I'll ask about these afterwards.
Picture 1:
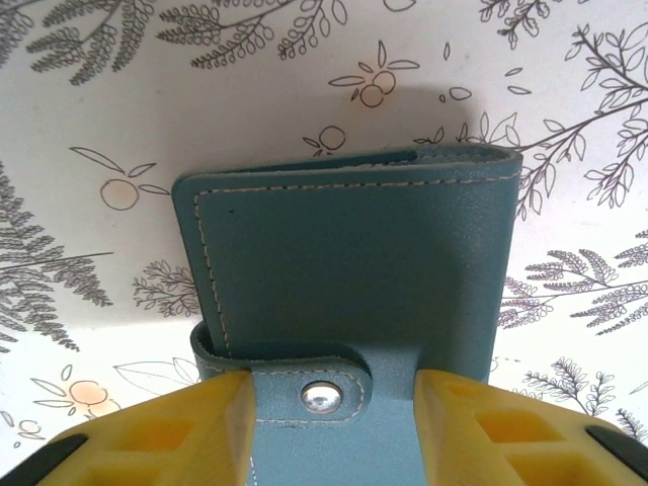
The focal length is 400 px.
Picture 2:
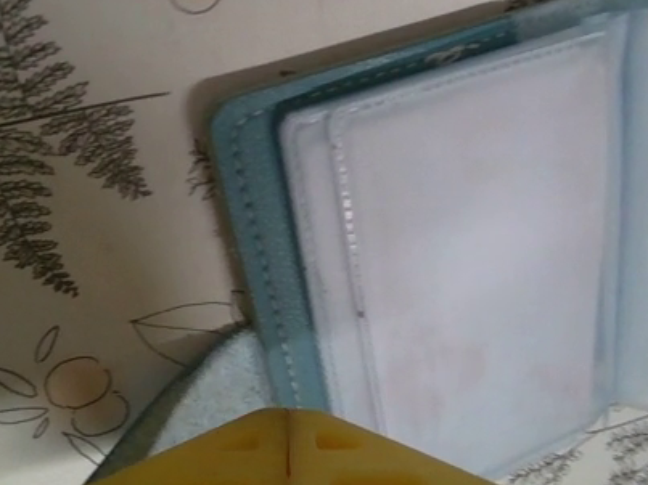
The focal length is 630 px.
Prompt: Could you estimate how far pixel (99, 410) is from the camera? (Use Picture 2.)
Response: 10.7 cm

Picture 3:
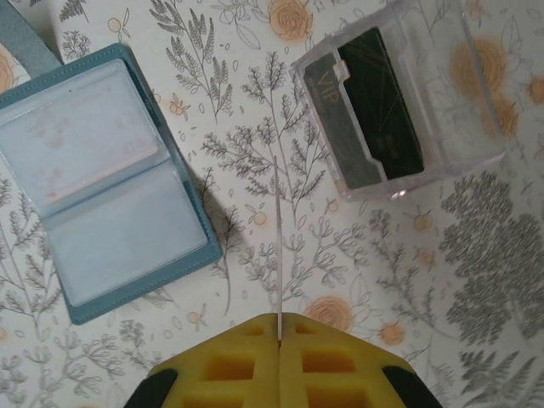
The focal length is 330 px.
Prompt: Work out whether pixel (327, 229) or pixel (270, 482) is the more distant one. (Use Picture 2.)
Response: pixel (327, 229)

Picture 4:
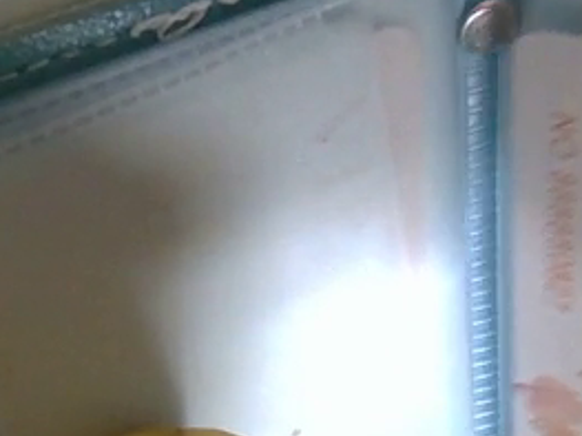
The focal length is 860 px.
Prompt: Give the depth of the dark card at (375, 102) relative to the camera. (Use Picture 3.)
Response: 20.0 cm

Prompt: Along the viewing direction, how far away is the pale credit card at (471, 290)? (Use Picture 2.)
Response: 12.3 cm

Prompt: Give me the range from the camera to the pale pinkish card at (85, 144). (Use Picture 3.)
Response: 21.4 cm

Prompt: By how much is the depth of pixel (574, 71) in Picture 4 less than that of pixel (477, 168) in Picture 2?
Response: 2.3 cm

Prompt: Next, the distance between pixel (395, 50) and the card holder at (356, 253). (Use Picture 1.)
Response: 4.5 cm

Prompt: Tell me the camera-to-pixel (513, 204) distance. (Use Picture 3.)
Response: 26.1 cm

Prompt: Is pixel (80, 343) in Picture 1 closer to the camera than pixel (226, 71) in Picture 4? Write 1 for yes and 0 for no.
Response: 0

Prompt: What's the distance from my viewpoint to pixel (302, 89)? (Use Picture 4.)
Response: 8.4 cm

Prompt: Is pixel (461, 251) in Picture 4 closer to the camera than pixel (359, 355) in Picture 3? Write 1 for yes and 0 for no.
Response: 0

